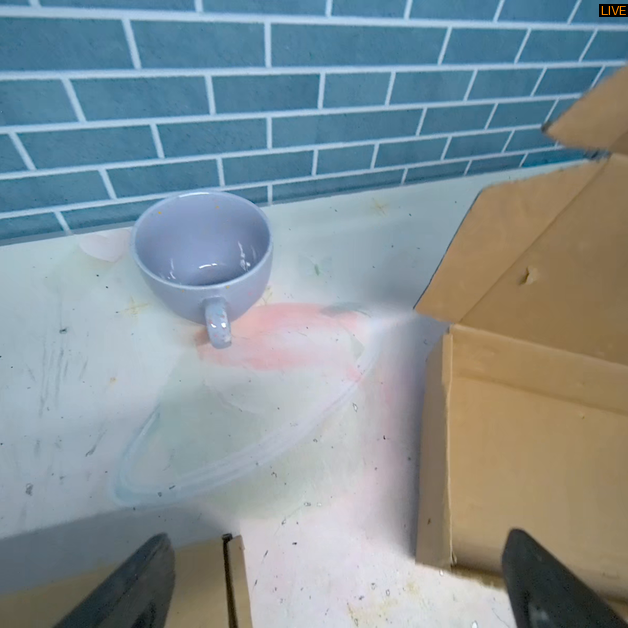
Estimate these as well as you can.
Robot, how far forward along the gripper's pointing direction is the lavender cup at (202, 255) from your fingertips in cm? 31.0 cm
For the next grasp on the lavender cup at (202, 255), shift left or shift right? left
